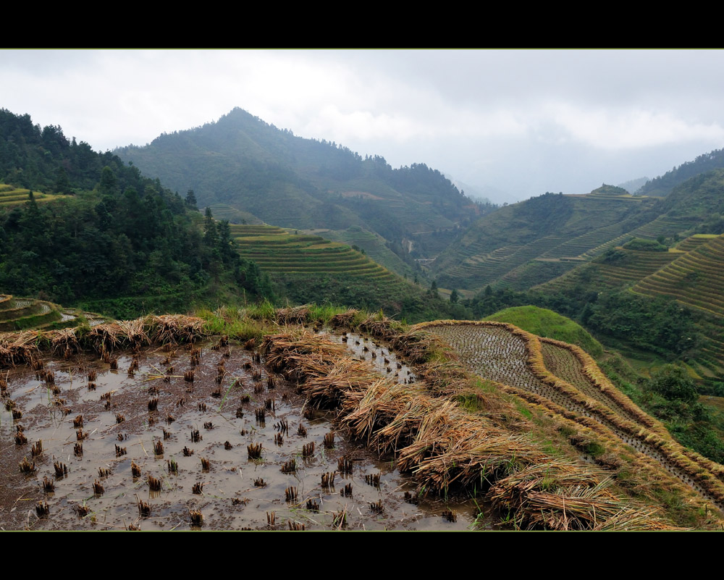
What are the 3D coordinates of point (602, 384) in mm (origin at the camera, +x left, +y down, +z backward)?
(-5947, 2350, -9922)

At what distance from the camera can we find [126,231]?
33.7m

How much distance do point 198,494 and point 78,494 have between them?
2.48ft

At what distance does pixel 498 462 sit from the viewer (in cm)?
280

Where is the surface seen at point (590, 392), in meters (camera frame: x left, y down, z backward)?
(-5.49, 2.46, -9.63)

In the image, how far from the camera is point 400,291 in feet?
160

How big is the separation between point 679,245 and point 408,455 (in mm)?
64548

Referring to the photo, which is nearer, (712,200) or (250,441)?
(250,441)

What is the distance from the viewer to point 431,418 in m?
3.32

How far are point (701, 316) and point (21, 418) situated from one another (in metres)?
46.3

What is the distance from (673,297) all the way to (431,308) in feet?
79.0

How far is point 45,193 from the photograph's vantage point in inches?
1576

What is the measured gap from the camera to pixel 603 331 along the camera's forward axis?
40.4m

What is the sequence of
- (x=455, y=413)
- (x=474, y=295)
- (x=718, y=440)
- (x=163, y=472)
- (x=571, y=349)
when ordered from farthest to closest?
1. (x=474, y=295)
2. (x=571, y=349)
3. (x=718, y=440)
4. (x=455, y=413)
5. (x=163, y=472)

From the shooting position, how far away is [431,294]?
46500mm

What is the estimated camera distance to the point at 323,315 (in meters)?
7.38

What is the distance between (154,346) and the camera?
5297 millimetres

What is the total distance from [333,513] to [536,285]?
73483 mm

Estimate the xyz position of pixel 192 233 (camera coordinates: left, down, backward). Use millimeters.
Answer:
(15965, -5310, -37656)

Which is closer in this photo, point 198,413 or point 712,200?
point 198,413

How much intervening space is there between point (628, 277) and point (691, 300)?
13.0 metres

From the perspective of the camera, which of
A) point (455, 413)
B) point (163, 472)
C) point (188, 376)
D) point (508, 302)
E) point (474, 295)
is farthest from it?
point (474, 295)
